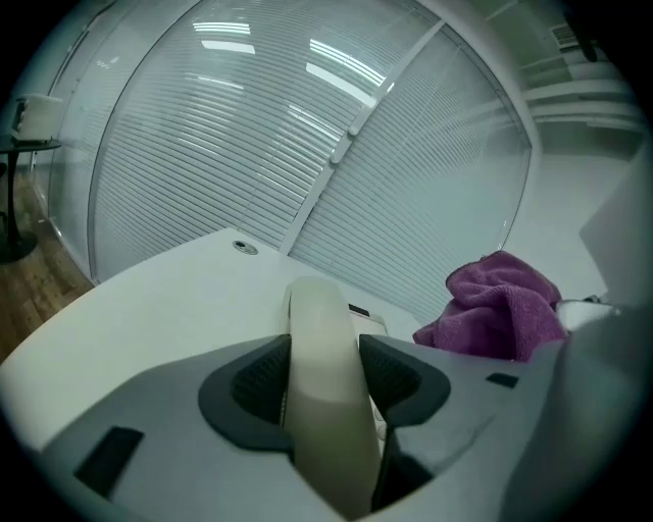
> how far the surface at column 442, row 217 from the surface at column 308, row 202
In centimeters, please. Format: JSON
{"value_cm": 55.0}
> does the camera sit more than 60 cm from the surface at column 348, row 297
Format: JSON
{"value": false}
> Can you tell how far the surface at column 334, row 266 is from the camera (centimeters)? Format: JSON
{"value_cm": 56.1}
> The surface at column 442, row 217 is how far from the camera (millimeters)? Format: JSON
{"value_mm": 553}
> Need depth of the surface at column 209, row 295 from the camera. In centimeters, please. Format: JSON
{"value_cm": 18.5}
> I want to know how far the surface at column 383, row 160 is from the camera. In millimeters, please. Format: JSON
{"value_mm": 455}
